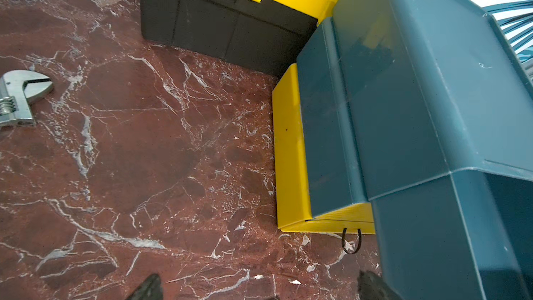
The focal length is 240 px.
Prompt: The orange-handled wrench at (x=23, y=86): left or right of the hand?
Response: The answer is left.

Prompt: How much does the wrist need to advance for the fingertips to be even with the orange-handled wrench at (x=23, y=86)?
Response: About 18.3 centimetres along the axis.

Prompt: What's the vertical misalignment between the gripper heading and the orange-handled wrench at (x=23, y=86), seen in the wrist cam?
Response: Looks like 2.7 centimetres up.

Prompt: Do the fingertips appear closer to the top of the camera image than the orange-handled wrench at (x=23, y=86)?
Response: No.

